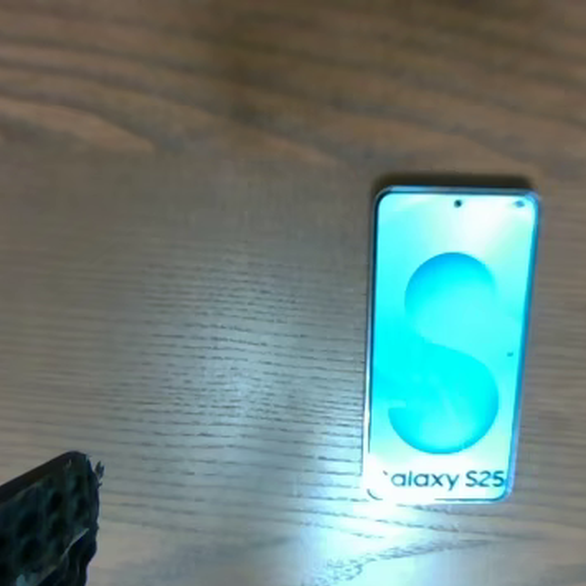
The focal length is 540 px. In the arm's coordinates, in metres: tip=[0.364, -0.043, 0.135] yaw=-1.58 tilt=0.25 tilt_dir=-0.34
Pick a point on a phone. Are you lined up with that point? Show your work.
Phone: at (454, 253)
Spot straight below the gripper: (328, 304)
Gap right in the image ≈ 0.052 m
Gap up in the image ≈ 0.023 m
Image right, in the arm's axes = (cos(yaw), sin(yaw)) = (cos(-1.58), sin(-1.58)) = (-0.009, -1.000)
Image up, in the arm's axes = (-sin(yaw), cos(yaw)) = (1.000, -0.009)
Move = gap right · image right + gap up · image up = 0.052 · (-0.009, -1.000) + 0.023 · (1.000, -0.009) = (0.023, -0.052) m
New position = tip + move = (0.364, -0.043) + (0.023, -0.052) = (0.387, -0.095) m
Length of the move = √(0.023² + (-0.052)²) = 0.057 m
Lined up (within 0.02 m)? 0.057 ≥ 0.02, so no
